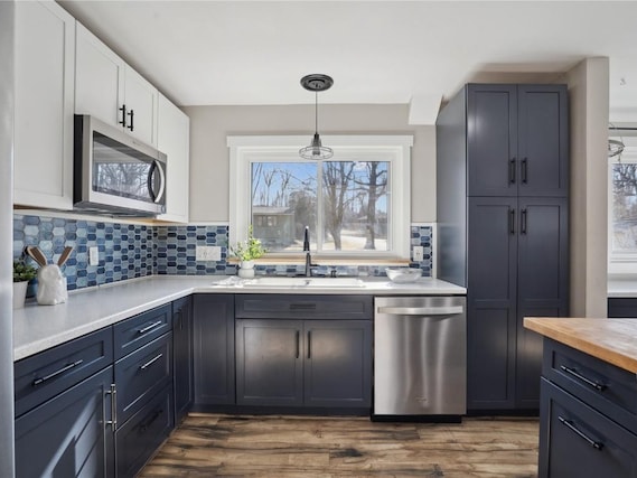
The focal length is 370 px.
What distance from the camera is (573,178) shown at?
242 cm

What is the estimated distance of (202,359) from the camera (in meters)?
2.47

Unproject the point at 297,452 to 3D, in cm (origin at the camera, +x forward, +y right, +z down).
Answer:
(207, -12, 120)

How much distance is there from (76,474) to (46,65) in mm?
1598

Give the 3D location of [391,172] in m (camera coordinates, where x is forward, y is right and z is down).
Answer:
(3.17, 0.63, -0.57)

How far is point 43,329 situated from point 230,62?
184 cm

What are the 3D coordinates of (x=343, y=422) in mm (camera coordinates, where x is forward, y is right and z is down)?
(2421, 163, 1206)

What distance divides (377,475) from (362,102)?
2594 mm

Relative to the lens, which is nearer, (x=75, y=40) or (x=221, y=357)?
(x=75, y=40)

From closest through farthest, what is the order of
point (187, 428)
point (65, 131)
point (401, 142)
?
point (65, 131)
point (187, 428)
point (401, 142)

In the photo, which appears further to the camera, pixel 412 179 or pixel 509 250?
pixel 412 179

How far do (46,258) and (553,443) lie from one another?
246cm

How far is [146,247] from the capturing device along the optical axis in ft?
9.90

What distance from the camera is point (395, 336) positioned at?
239cm

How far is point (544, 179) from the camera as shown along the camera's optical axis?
2.44 m

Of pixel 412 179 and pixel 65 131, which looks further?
pixel 412 179

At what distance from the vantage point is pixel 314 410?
8.08 ft

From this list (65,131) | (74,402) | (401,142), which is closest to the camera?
(74,402)

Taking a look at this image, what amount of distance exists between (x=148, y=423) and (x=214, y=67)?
2151 mm

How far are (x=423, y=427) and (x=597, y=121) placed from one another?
2.24 metres

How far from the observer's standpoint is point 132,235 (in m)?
2.83

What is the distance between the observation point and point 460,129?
2.54 metres

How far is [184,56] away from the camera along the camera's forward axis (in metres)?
2.30
